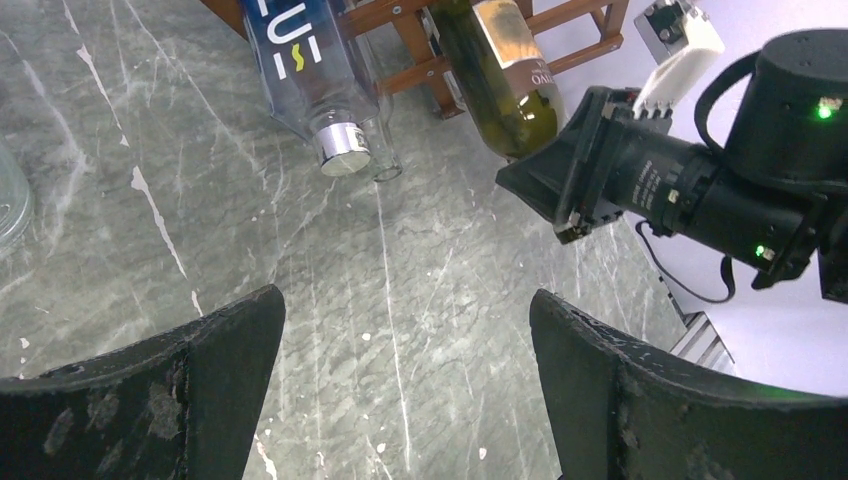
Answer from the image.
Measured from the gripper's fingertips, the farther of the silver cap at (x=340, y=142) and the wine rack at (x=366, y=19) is the wine rack.
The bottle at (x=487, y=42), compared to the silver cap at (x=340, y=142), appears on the right side in the image.
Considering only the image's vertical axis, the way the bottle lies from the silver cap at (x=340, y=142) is up.
